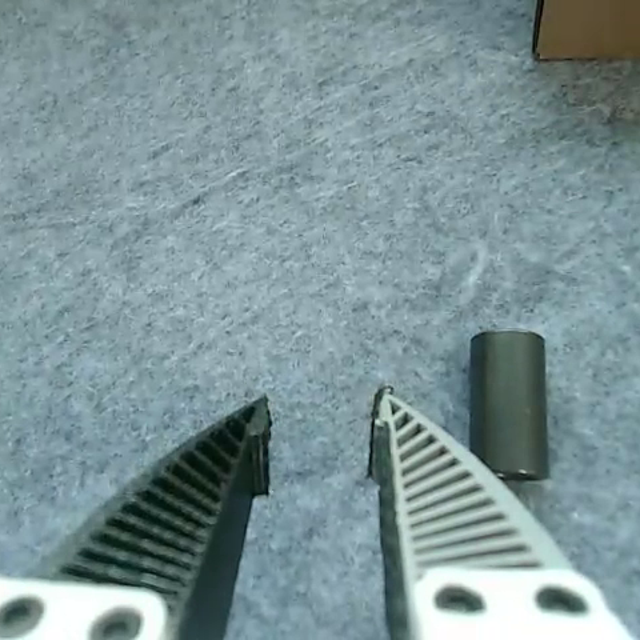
(1) Before I do anything, I need to know how wide the loose sleeve is. No need to be exact. Reply in plain English.
Solution: Around 17 mm across.
(2) How long is the loose sleeve in reality? No need to be exact. Reply in plain English.
Solution: Looks like 34 mm.
(3) How far off is the loose sleeve from whoever took this picture? No need to be exact. Reply in plain English.
Solution: About 139 mm.
